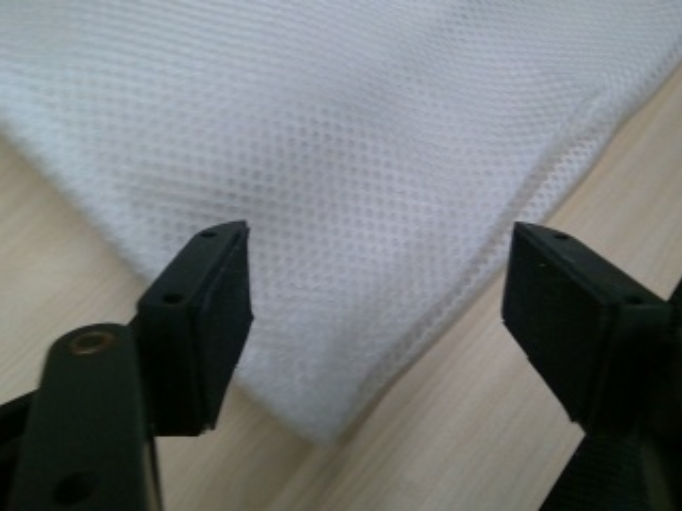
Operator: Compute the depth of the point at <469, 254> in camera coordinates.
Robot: About 6.7in
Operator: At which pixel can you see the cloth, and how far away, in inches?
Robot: <344, 137>, 6.9in
